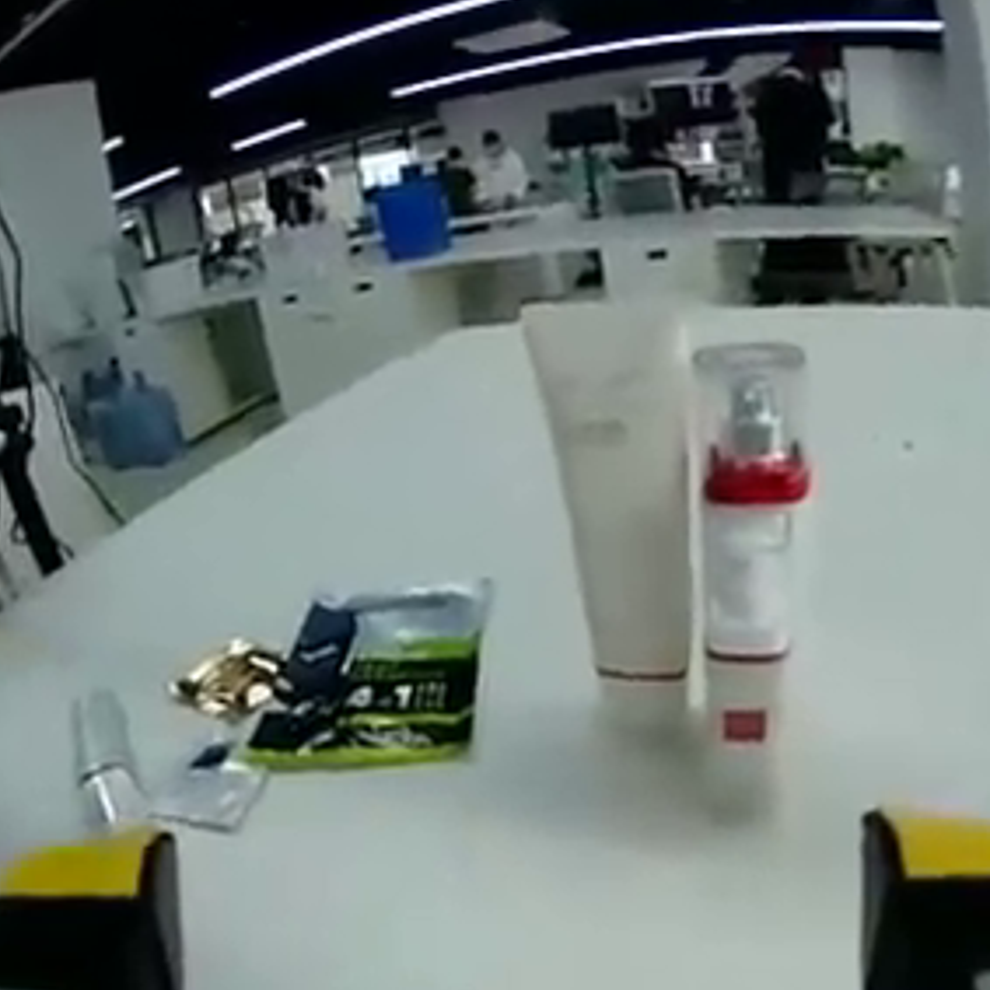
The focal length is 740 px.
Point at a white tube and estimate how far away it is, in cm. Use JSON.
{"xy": [606, 362], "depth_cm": 25.2}
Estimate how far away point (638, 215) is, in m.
3.469
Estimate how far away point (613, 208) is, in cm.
353.9
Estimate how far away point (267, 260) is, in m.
3.093
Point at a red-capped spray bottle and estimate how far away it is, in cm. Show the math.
Location: (746, 386)
Edge pixels: (700, 576), (795, 573)
Span in pixels = √((795 − 700)² + (576 − 573)²) = 95 px
Physical span ≈ 3.1 cm
Depth = focal length × physical span / span in pixels = 740 × 3.1 / 95 = 24.1 cm
